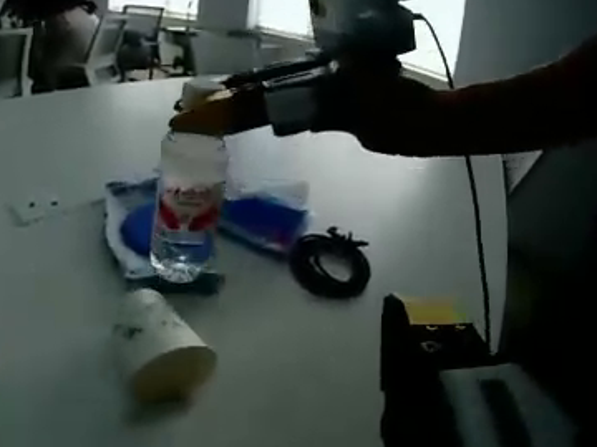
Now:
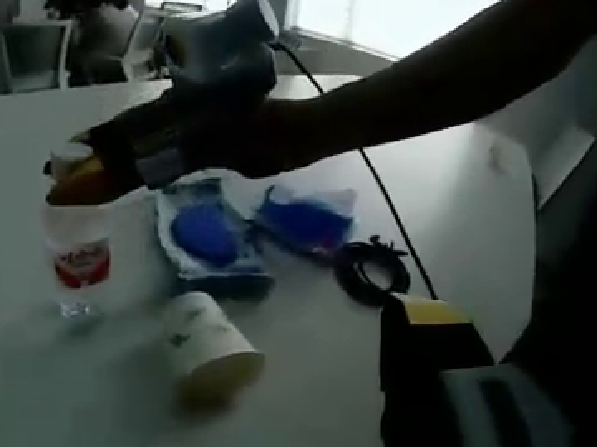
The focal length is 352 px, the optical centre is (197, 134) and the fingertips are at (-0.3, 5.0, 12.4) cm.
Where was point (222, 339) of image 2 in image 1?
[173, 333]
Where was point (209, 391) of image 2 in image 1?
[165, 385]
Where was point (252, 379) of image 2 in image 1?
[205, 375]
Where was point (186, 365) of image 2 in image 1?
[138, 358]
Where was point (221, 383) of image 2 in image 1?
[175, 377]
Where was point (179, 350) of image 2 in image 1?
[132, 342]
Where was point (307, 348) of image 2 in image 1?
[261, 343]
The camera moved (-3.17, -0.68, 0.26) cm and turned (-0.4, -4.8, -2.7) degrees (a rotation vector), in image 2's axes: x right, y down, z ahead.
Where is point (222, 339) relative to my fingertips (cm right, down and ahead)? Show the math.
Match in image 1: (173, 333)
Lens distortion: too large to triangulate
Depth: about 23.1 cm
Right of the camera: about 1.9 cm
Down from the camera: about 15.3 cm
From the fingertips = (right, down, depth) - fingertips = (1.9, 15.3, 23.1) - (-0.3, 5.0, 12.4) = (2.2, 10.3, 10.7) cm
If I closed now, would that point be between the fingertips? no
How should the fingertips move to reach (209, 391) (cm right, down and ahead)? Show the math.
Match in image 1: (165, 385)
Lens distortion: too large to triangulate
Depth: about 23.0 cm
Right of the camera: about 1.0 cm
Down from the camera: about 20.9 cm
From the fingertips = (right, down, depth) - fingertips = (1.0, 20.9, 23.0) - (-0.3, 5.0, 12.4) = (1.3, 15.9, 10.6) cm
If I closed now, would that point be between the fingertips? no
